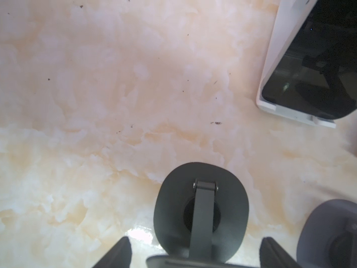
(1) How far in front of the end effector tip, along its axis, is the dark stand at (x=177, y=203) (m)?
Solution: 0.048 m.
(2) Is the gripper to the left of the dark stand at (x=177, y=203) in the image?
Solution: Nope.
